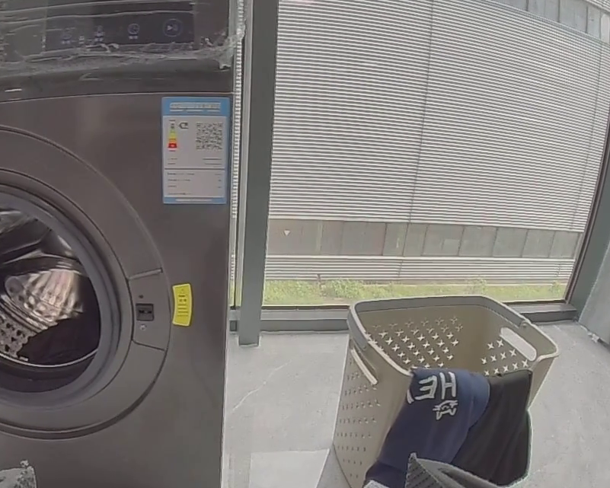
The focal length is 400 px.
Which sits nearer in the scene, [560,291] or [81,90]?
[81,90]

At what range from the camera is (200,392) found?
1.578 ft

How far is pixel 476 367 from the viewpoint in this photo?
0.884m

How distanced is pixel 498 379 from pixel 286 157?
838 mm

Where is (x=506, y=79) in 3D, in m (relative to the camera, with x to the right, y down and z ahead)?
(0.706, -0.559, 1.283)

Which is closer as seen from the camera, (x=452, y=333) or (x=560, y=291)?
(x=452, y=333)

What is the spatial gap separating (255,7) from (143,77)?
2.288 ft

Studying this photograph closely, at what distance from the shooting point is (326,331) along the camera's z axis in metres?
1.328

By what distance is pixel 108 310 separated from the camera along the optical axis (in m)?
0.421

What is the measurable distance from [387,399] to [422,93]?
978mm

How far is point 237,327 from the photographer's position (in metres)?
1.241

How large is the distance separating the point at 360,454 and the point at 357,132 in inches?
35.65

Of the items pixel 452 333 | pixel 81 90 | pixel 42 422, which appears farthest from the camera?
pixel 452 333

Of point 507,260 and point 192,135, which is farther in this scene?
point 507,260

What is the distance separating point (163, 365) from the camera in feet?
1.496

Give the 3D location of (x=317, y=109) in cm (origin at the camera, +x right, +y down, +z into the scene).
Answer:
(4.4, -40.2, 117.2)

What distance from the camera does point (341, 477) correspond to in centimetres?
76.2

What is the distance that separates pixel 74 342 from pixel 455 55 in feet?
4.358

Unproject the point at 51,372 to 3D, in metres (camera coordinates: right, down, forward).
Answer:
(-0.376, 0.194, 0.494)

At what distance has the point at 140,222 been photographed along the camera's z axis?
1.289 feet

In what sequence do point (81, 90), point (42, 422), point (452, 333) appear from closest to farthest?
point (81, 90), point (42, 422), point (452, 333)

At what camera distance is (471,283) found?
1.530 m

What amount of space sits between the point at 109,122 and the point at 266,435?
763 millimetres
